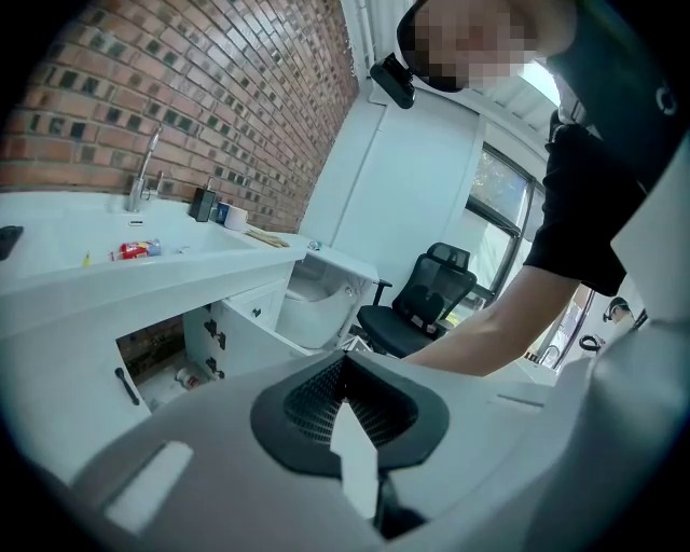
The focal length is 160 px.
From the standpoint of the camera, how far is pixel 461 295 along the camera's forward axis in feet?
3.415

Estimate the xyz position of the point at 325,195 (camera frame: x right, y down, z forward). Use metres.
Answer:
(-0.204, -0.751, 1.503)

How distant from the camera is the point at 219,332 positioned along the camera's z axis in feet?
1.304

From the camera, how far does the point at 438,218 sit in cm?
134.3

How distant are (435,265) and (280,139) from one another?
1.457 meters

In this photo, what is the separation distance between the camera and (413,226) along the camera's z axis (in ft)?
4.589

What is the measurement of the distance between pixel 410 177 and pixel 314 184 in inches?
36.20

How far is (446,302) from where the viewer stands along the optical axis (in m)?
1.113

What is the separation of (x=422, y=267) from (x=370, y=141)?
1.314 meters

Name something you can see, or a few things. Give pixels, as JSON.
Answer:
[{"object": "open cabinet", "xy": [163, 346]}]

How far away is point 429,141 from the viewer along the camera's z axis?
123.2 centimetres

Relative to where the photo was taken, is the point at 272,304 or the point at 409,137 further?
the point at 409,137

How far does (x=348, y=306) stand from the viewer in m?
1.159

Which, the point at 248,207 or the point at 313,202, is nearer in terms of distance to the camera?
the point at 248,207

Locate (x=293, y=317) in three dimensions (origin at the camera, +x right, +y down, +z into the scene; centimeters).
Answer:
(-35.8, 31.1, 107.0)

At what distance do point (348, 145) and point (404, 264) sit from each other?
51.48 inches

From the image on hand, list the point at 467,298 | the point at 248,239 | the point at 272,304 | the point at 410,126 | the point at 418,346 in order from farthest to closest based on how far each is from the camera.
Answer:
the point at 467,298 > the point at 410,126 > the point at 418,346 > the point at 272,304 > the point at 248,239

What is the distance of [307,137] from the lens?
102.3 centimetres
